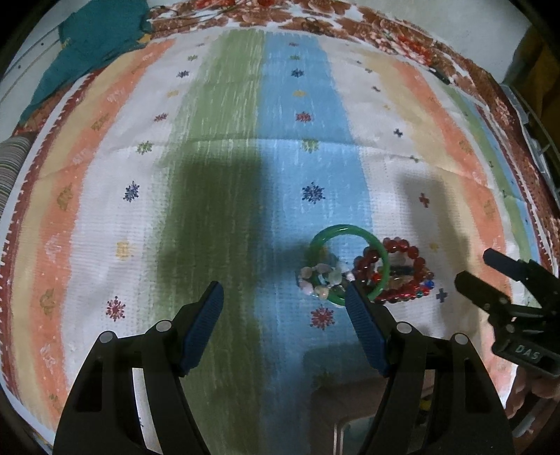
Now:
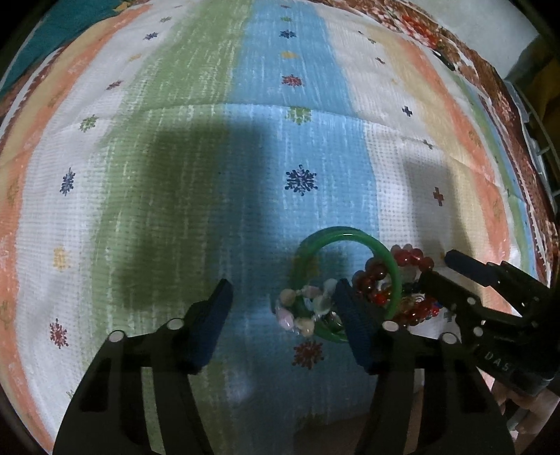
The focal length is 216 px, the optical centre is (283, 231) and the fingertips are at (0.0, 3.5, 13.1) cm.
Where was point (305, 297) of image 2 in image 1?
[318, 273]
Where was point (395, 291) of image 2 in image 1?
[385, 270]
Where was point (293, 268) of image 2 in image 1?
[309, 254]
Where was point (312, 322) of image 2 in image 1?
[327, 288]
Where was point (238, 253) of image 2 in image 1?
[271, 243]
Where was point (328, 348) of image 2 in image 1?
[337, 315]
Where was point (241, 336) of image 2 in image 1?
[273, 300]
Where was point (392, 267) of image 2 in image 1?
[383, 253]
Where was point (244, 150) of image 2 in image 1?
[272, 172]
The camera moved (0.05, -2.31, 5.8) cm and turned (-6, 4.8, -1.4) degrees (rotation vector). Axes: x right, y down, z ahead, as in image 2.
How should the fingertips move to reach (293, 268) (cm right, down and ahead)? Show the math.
In image 1: (309, 254)
Lens distortion: small
Without the rotation = (309, 254) rotated by (6, -4.8, 1.4) degrees = (290, 232)
Parallax in y = 232 − 268 = -36 px
Pixels from centre = 232 − 231 = 1 px
Depth = (focal length × move down − pixels from centre × move ahead) / parallax = (216 × (-2.31) − 1 × 5.8) / (-36) = (-498.96 − 5.8) / (-36) = -504.76 / (-36) = 14.0 cm
Right of the camera = (x − centre x) × depth / focal length = (293 − 283) × 14.0 / 216 = 0.6 cm
Down from the camera = (y − centre y) × depth / focal length = (268 − 231) × 14.0 / 216 = 2.4 cm
From the fingertips = (right, down, depth) − fingertips = (0.6, 2.4, 14.0) − (0.0, 3.5, 13.1) = (0.6, -1.1, 0.9) cm
Between the fingers? maybe
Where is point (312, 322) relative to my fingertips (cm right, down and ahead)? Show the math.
In image 1: (327, 288)
Lens distortion: small
Without the rotation = (327, 288) rotated by (6, -4.8, 1.4) degrees = (307, 265)
Parallax in y = 265 − 322 = -57 px
Pixels from centre = 265 − 231 = 34 px
Depth = (focal length × move down − pixels from centre × move ahead) / parallax = (216 × (-2.31) − 34 × 5.8) / (-57) = (-498.96 − 197.2) / (-57) = -696.16 / (-57) = 12.2 cm
Right of the camera ≈ 1.7 cm
Down from the camera ≈ 5.5 cm
From the fingertips = (right, down, depth) − fingertips = (1.7, 5.5, 12.2) − (0.0, 3.5, 13.1) = (1.7, 2.0, -0.9) cm
Between the fingers? maybe
